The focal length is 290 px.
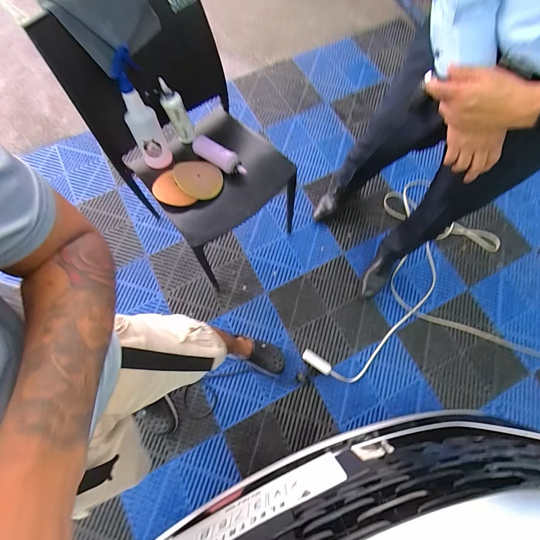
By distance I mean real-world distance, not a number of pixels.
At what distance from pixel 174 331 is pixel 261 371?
648 mm

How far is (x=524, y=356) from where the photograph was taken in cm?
119.3

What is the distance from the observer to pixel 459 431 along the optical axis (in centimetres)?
69.1

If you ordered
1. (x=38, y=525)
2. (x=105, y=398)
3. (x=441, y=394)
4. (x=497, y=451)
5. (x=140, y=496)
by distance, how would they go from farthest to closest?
(x=441, y=394), (x=140, y=496), (x=497, y=451), (x=105, y=398), (x=38, y=525)

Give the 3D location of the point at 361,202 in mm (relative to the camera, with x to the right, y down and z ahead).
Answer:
(444, -324, 1398)

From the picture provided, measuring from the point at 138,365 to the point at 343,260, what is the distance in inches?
41.13

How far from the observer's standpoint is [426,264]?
132.4 centimetres

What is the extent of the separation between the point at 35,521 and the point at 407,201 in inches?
62.44

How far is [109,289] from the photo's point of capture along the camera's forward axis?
0.882 ft

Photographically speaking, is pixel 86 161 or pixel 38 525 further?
pixel 86 161

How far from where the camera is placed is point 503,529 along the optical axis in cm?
33.8

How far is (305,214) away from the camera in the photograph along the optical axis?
4.635 ft

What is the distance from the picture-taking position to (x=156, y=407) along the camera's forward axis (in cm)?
107.0

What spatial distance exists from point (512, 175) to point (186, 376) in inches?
32.74

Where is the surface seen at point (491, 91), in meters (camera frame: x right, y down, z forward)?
(0.324, -0.261, 0.424)

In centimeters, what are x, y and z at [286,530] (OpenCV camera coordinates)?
(2.6, 39.8, 44.3)

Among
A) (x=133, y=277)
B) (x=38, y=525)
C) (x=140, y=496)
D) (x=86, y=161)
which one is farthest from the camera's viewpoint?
(x=86, y=161)

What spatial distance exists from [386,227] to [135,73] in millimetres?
1126

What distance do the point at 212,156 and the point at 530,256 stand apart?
146.4 centimetres

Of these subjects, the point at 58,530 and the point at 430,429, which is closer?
the point at 58,530

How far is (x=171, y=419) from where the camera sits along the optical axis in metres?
1.069

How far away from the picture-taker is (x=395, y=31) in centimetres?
180.1
